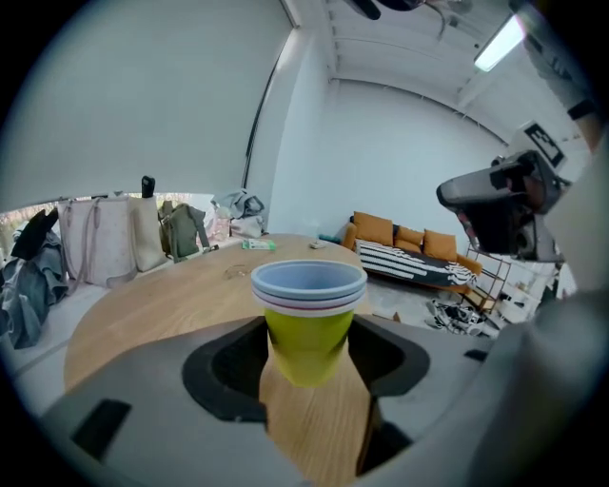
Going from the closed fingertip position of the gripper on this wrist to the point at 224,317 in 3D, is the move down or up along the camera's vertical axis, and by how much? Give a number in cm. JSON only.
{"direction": "down", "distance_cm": 7.0}

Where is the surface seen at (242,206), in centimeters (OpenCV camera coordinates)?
(-38.1, -22.2, 80.1)

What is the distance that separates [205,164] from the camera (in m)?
0.655

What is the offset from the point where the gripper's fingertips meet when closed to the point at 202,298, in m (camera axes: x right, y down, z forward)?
(-0.207, 0.052, 0.121)

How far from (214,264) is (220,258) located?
45 mm

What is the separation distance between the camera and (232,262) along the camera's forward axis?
391 millimetres

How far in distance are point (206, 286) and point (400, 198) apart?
2157mm

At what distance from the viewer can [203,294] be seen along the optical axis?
0.789 feet

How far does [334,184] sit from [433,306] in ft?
5.969

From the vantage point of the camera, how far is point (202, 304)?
0.706 feet

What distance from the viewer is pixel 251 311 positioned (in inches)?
9.22

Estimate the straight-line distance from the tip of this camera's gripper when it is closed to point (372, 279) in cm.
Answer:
164.7

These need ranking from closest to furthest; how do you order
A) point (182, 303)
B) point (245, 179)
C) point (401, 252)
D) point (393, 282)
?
point (182, 303) → point (245, 179) → point (401, 252) → point (393, 282)

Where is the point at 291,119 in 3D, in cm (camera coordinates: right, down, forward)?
(-11.3, -99.0, 92.2)

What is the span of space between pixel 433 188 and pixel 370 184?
0.927 meters

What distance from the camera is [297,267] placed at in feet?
0.385

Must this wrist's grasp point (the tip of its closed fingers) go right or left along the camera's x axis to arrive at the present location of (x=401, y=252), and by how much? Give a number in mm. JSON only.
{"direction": "right", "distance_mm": 957}

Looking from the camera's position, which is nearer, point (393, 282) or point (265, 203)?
point (265, 203)

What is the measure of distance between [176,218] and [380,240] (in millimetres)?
1783

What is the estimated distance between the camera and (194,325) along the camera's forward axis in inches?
6.71

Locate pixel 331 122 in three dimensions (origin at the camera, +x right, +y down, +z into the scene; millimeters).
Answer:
(366, -1732, 1658)

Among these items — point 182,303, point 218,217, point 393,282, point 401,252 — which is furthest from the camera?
point 393,282

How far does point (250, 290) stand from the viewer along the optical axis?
0.953ft

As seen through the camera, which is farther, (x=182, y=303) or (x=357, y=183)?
(x=357, y=183)

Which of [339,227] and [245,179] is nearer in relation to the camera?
[245,179]

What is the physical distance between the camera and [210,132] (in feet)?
1.968

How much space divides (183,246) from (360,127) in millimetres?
2324
